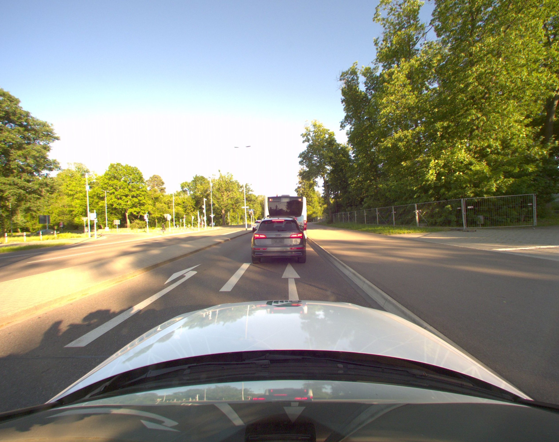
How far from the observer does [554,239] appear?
8.08 meters

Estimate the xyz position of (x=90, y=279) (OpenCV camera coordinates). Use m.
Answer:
(-4.69, 1.43, 5.43)

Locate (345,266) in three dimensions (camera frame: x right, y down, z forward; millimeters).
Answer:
(1910, 1303, 6248)

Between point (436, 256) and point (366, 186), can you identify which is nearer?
point (436, 256)

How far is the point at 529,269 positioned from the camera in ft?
15.3

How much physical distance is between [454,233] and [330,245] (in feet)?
24.8

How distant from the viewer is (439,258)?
633cm

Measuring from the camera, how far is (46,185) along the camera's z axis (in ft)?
90.5

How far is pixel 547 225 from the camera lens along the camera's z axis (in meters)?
14.1

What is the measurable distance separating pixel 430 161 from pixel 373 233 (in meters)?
8.24

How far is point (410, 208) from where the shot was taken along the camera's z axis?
18.4 meters

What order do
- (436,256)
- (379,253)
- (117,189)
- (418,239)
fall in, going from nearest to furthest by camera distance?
(436,256) < (379,253) < (418,239) < (117,189)

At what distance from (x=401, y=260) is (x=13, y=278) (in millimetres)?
11067

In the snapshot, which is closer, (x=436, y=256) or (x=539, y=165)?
(x=436, y=256)

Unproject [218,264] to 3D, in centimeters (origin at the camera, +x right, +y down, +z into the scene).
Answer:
(-212, 151, 757)

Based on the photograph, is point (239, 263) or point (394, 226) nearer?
point (239, 263)

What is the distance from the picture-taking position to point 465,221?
49.5ft

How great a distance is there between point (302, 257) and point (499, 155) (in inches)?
624

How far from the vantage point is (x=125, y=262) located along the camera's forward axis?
7553 millimetres

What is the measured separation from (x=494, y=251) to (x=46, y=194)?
42.2 m

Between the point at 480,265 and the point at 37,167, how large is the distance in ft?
139

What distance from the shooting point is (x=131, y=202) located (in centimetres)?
6742

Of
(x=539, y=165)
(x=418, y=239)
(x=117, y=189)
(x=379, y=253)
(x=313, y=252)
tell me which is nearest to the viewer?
(x=379, y=253)
